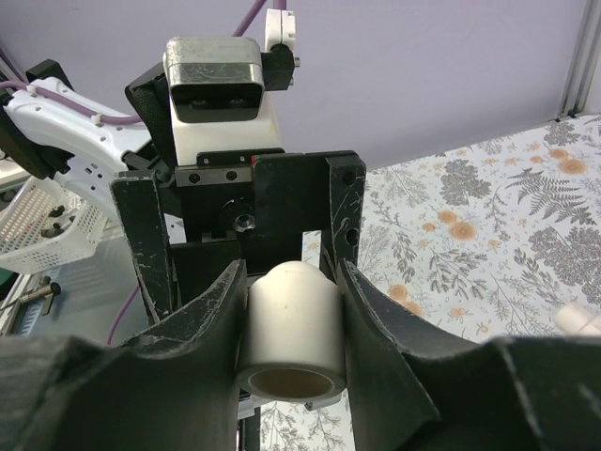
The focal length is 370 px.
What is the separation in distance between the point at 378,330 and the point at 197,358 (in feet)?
0.126

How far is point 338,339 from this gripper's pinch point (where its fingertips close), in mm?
42

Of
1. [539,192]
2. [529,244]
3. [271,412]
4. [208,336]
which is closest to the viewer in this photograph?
[208,336]

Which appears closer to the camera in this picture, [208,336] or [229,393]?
[208,336]

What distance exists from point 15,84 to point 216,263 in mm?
348

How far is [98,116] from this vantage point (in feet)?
1.174

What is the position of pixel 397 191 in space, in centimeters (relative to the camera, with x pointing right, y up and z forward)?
(19.5, 7.0, 72.7)

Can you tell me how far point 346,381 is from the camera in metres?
0.118

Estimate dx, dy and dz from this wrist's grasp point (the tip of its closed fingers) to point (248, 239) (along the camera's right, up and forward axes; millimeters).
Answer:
(-30, 10, 86)

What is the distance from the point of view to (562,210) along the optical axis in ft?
1.942

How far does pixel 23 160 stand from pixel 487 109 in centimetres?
82.5

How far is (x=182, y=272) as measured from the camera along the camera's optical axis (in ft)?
0.716

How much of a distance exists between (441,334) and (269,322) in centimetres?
5.3

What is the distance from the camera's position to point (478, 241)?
1.965ft

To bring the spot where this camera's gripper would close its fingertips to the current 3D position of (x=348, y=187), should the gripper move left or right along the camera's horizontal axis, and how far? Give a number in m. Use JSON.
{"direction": "right", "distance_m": 0.029}

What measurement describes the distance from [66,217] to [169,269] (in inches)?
38.56

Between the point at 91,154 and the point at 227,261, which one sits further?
the point at 91,154

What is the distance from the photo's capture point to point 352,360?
0.358 feet

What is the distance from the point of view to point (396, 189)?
73.2 cm

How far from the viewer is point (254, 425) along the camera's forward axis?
0.503 metres

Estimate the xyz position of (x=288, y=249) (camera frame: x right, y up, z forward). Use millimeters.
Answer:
(-7, -15, 249)

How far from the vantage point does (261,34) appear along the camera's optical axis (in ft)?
2.103

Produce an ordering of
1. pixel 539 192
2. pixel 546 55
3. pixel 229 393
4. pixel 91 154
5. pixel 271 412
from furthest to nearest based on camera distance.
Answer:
1. pixel 546 55
2. pixel 539 192
3. pixel 271 412
4. pixel 91 154
5. pixel 229 393

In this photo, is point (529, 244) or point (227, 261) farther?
point (529, 244)

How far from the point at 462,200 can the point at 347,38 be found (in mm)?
358

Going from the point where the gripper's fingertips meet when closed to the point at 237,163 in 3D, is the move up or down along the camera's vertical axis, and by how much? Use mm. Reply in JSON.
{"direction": "up", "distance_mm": 53}

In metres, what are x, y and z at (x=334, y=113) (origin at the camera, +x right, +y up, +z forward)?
(0.074, 0.234, 0.759)
